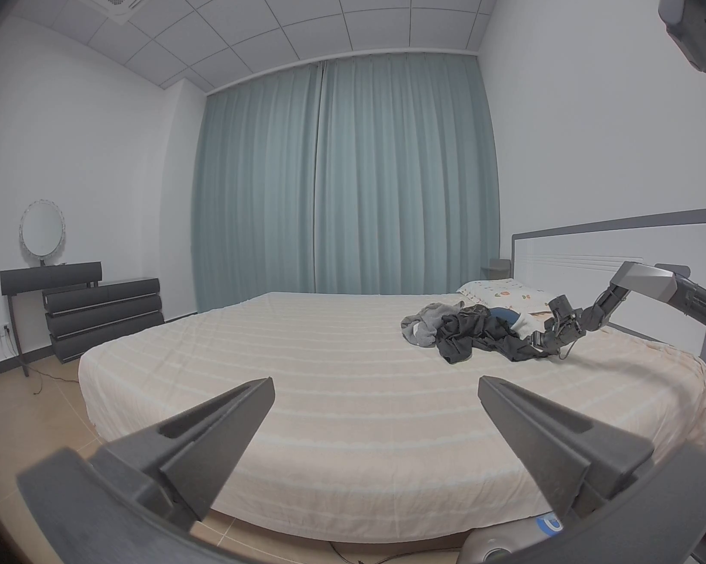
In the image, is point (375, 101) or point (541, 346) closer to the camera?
point (541, 346)

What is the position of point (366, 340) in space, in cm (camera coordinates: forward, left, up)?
(77.9, -4.5, -20.9)

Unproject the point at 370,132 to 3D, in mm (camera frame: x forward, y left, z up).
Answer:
(1810, -139, 1385)

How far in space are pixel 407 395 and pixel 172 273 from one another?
9.037ft

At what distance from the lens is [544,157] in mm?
947

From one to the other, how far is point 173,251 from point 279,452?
8.881 feet

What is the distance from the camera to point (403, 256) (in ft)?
6.215

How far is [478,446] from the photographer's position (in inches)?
11.16

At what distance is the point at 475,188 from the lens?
1720 millimetres

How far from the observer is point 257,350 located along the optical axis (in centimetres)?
70.7

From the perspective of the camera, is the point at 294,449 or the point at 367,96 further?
the point at 367,96

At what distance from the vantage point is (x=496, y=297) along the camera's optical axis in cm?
99.3

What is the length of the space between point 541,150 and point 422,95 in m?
1.316

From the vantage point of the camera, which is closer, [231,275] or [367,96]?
[367,96]

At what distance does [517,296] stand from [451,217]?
3.478 ft

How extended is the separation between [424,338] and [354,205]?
1514 mm

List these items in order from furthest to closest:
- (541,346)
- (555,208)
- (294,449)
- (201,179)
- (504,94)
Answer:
(201,179) → (504,94) → (555,208) → (541,346) → (294,449)

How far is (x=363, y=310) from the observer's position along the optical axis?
1217 mm

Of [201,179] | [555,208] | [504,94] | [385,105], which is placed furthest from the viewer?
[201,179]

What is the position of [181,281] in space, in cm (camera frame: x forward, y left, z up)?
(226.5, 200.0, -0.7)

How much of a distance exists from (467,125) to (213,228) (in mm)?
2850

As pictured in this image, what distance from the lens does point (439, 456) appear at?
28.3 centimetres

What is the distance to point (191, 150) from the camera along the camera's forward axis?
2.146 m
